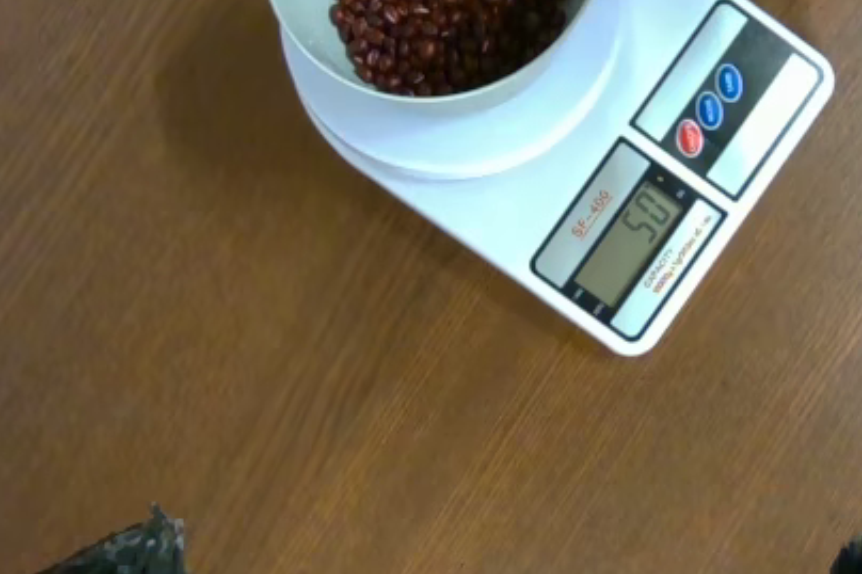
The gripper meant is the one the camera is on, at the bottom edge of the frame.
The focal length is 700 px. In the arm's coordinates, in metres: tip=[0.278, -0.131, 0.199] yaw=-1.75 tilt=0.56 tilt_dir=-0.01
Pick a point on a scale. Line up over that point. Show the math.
Scale: pixel (594, 180)
Spot straight below the gripper: (565, 447)
Gap right in the image ≈ 0.013 m
Gap up in the image ≈ 0.112 m
Image right, in the arm's axes = (cos(yaw), sin(yaw)) = (cos(-1.75), sin(-1.75)) = (-0.178, -0.984)
Image up, in the arm's axes = (-sin(yaw), cos(yaw)) = (0.984, -0.178)
Move = gap right · image right + gap up · image up = 0.013 · (-0.178, -0.984) + 0.112 · (0.984, -0.178) = (0.108, -0.033) m
New position = tip + move = (0.278, -0.131) + (0.108, -0.033) = (0.386, -0.164) m
Length of the move = √(0.108² + (-0.033)²) = 0.113 m
Already lined up (within 0.02 m)? 0.113 ≥ 0.02, so no
